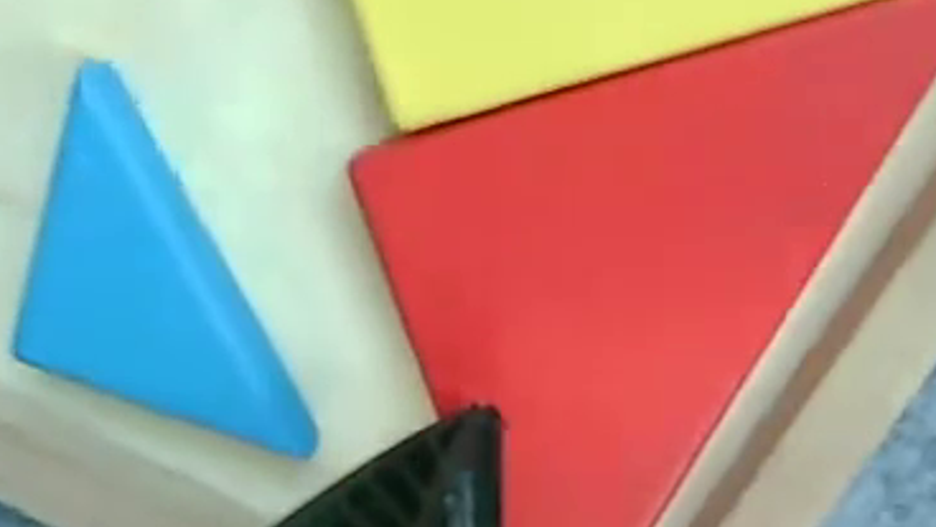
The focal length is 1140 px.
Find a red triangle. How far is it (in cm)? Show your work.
Position in the image: (601, 245)
Opposite edges: (441, 128), (771, 333)
Apparent size = √((771 - 441)² + (333 - 128)²) = 388 px
Actual size ≈ 4.1 cm
Depth = focal length · actual size / apparent size = 1140 · 4.1 / 388 = 12.0 cm
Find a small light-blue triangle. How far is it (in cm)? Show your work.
Position in the image: (138, 314)
Opposite edges: (21, 359), (216, 248)
Apparent size = √((216 - 21)² + (359 - 248)²) = 224 px
Actual size ≈ 2.4 cm
Depth = focal length · actual size / apparent size = 1140 · 2.4 / 224 = 12.2 cm
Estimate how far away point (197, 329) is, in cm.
12.3
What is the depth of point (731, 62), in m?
0.11
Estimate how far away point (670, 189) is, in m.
0.12
